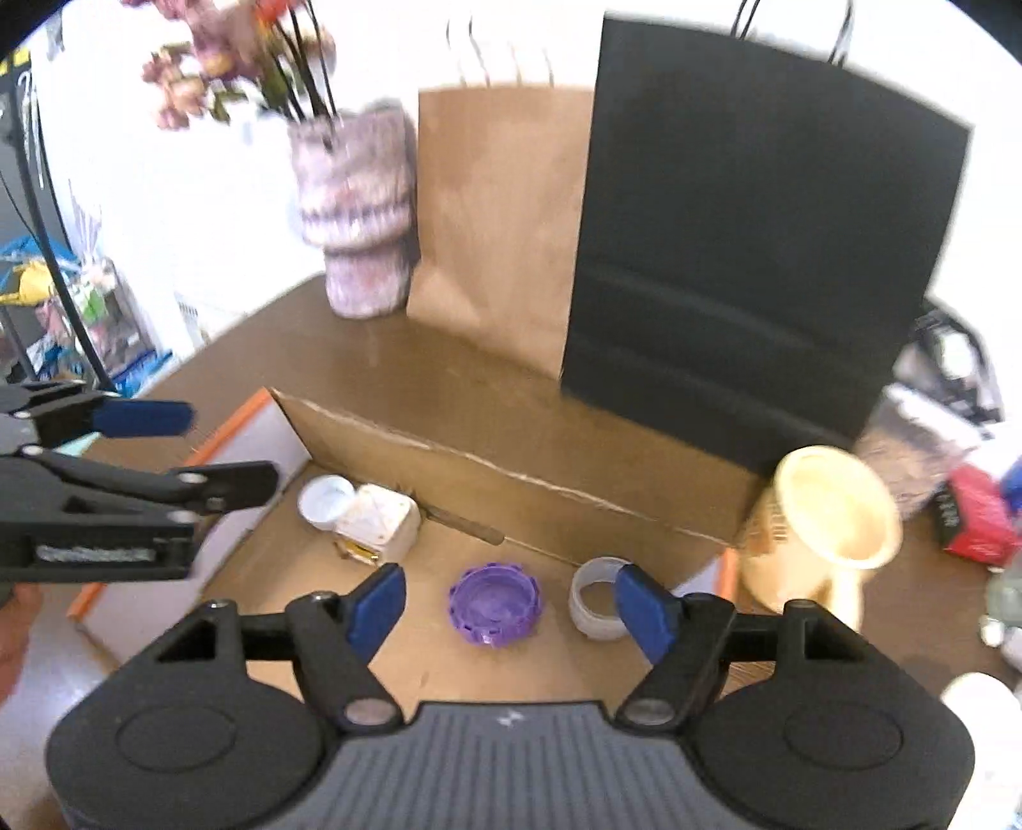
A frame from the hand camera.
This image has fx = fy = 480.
the purple cap located at (495, 604) width, estimated (millimeters) = 54
the purple cap located at (495, 604) depth from viewpoint (millimeters) = 266
